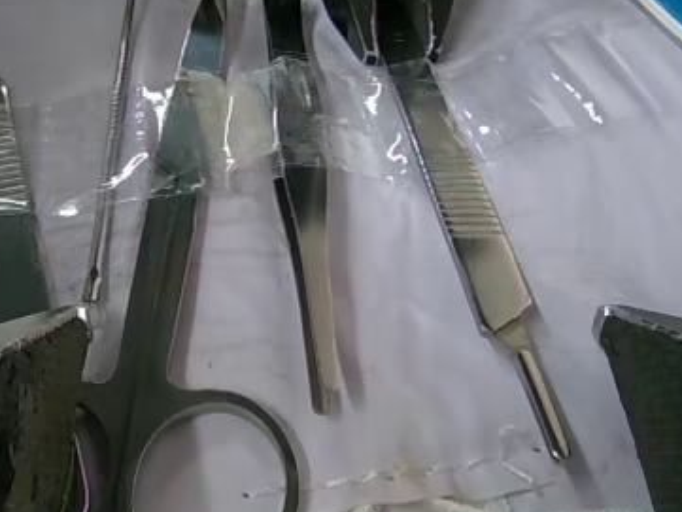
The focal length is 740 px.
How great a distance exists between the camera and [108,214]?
116mm

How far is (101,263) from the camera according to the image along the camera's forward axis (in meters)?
0.109

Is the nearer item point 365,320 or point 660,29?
point 365,320

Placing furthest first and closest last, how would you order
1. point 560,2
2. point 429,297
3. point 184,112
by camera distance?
1. point 560,2
2. point 184,112
3. point 429,297

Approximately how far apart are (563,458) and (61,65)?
11.3cm

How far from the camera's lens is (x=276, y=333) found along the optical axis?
10.3 centimetres

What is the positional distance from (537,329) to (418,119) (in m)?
0.049

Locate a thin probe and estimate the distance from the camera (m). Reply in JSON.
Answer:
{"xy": [116, 125], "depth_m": 0.130}

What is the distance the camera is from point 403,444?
0.093 m

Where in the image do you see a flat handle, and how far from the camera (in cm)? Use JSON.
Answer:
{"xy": [0, 208], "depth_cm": 11.4}

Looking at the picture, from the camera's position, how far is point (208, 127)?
13.1 cm

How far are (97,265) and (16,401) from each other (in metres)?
0.039

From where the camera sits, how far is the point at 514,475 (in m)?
0.092

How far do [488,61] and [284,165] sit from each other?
0.173 feet

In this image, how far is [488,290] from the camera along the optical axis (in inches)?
4.36

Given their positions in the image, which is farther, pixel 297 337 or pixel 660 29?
pixel 660 29

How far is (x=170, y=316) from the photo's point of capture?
0.338ft

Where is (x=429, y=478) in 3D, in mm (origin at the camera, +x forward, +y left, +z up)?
(91, -11, -27)

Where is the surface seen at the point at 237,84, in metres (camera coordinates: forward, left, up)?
(0.140, 0.020, 0.032)
